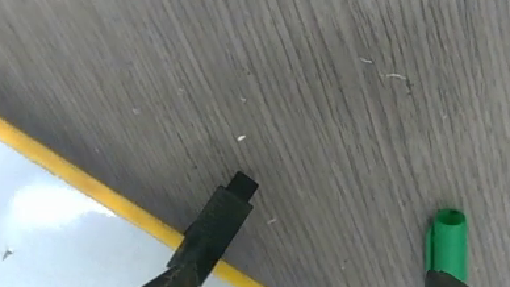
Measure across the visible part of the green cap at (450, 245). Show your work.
Actual size ≈ 1.5 cm
Endpoints: (425, 245), (467, 245)
Size in pixels = 467 − 425 = 42 px
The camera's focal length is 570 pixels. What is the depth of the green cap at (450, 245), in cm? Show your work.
Distance = focal length × actual size / size in pixels = 570 × 1.5 / 42 = 20.4 cm
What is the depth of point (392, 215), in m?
0.203
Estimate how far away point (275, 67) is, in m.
0.178
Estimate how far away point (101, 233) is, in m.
0.181
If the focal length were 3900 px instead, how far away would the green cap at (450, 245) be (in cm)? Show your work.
Distance = focal length × actual size / size in pixels = 3900 × 1.5 / 42 = 139.3 cm
